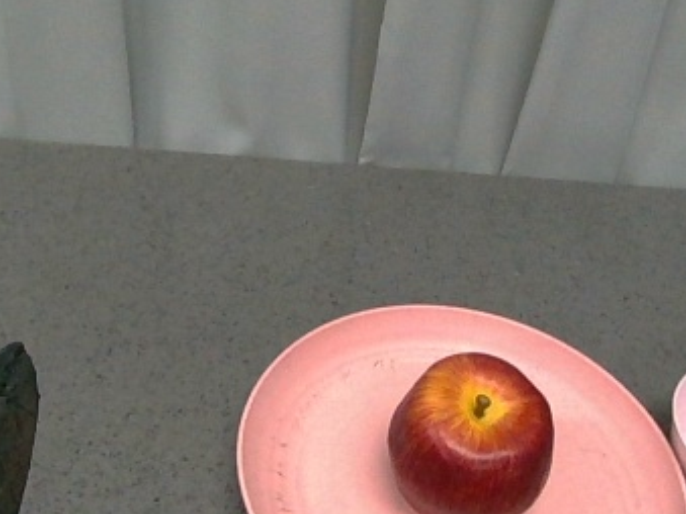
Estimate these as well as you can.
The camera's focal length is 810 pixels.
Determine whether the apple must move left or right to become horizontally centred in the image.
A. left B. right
A. left

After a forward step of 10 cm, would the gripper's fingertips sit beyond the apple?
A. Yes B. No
B. No

